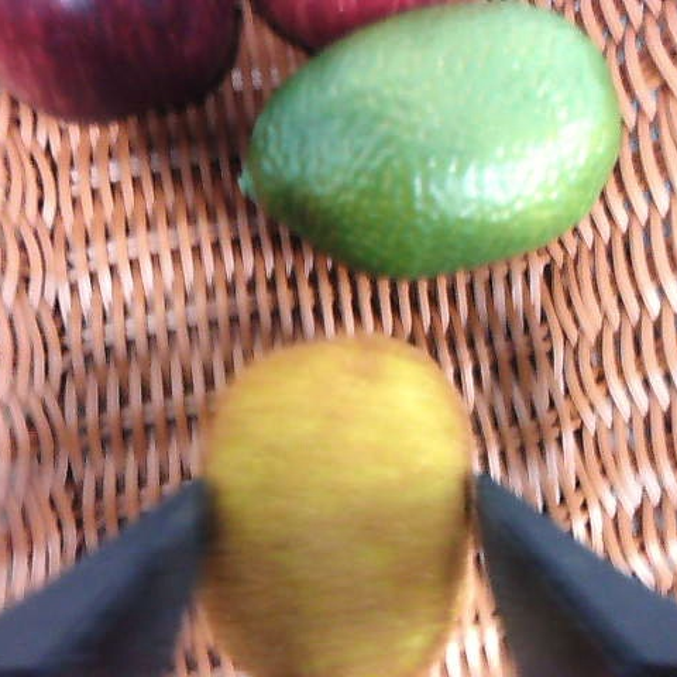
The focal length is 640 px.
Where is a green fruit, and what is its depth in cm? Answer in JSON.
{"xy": [437, 134], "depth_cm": 12.7}
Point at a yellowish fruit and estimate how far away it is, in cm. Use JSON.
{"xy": [339, 494], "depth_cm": 11.6}
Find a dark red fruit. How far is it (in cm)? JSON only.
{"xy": [93, 48], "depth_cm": 13.3}
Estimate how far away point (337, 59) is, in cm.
13.4
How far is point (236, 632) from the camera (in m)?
0.118
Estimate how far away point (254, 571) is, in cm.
11.5
